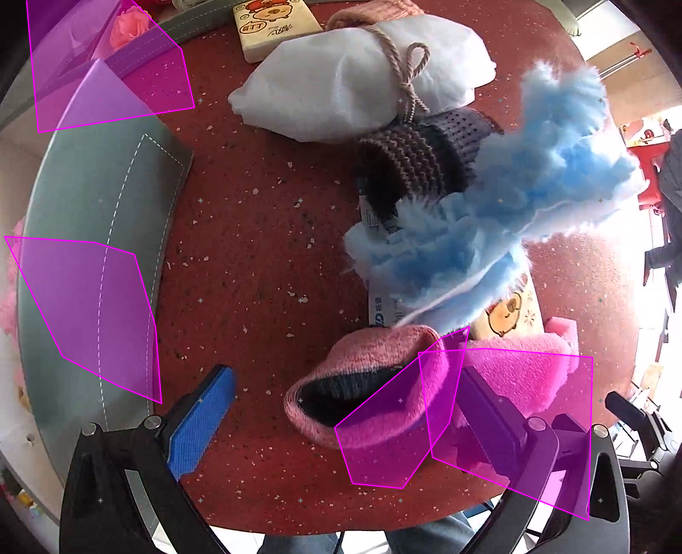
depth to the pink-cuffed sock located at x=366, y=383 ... 94mm
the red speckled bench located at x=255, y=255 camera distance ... 132mm
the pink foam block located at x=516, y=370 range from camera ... 109mm
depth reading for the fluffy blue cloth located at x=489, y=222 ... 79mm
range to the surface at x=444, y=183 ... 90mm
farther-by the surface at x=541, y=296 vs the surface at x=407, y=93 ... 79mm
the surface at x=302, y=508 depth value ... 146mm
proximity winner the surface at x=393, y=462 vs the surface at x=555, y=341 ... the surface at x=555, y=341
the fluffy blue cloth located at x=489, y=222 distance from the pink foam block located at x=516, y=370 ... 81mm
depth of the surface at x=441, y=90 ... 72mm
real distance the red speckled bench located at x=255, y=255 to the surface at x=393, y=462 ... 158mm
